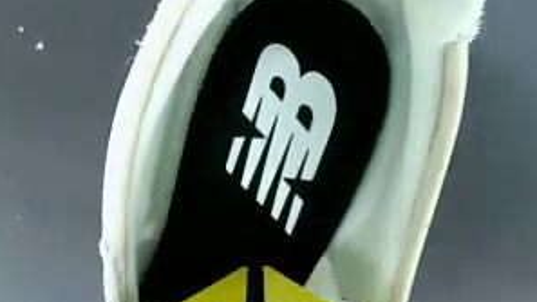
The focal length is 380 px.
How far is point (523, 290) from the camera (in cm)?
17.5
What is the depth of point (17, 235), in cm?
17.6
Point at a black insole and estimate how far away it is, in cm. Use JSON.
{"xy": [288, 113], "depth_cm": 12.3}
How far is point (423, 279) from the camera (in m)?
0.174
